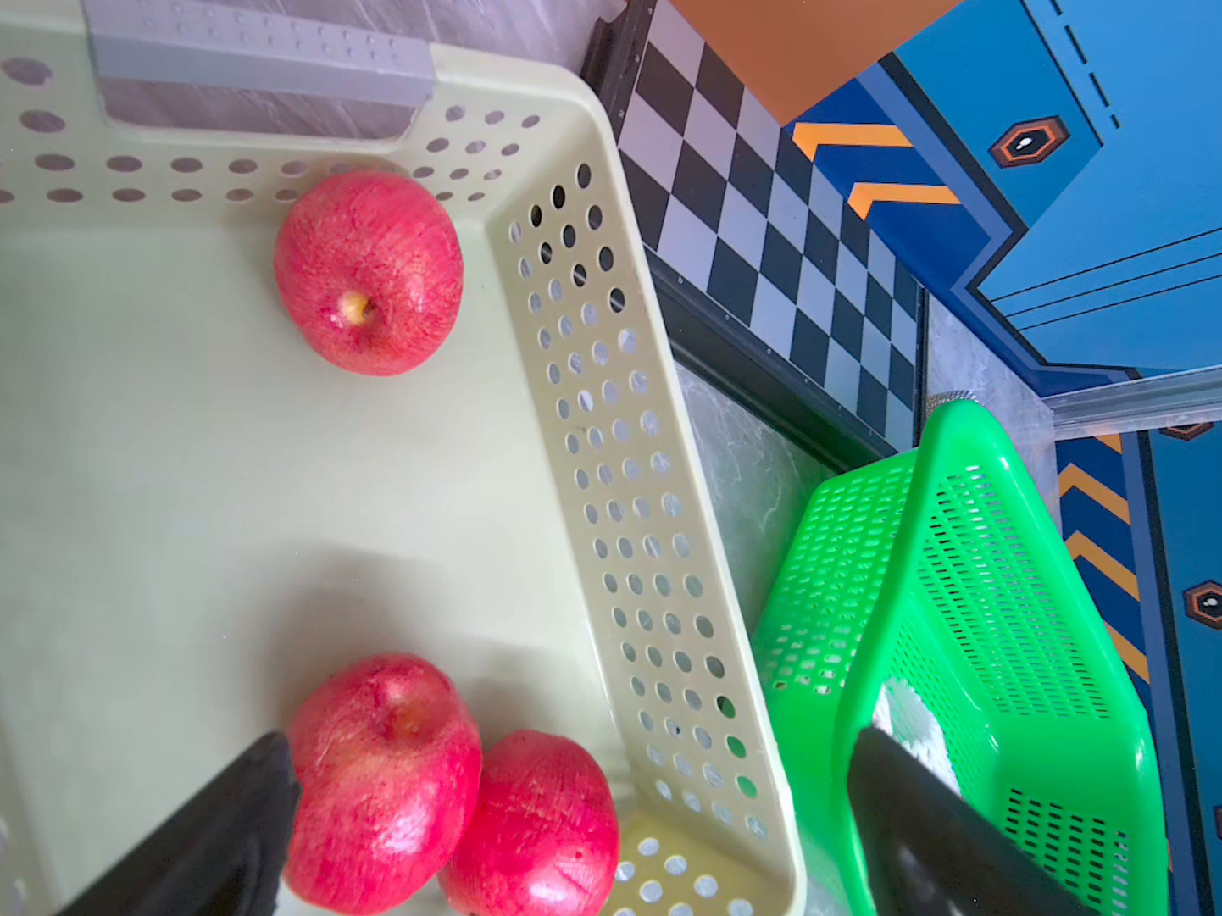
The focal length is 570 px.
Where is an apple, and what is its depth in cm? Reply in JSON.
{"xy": [365, 263], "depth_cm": 17.3}
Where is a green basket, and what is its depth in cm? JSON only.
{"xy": [1043, 750], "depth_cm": 44.9}
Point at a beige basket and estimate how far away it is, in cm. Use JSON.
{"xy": [111, 517], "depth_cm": 17.1}
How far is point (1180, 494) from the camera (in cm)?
64.5
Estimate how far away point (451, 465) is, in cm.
23.5
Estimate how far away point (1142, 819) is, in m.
0.403
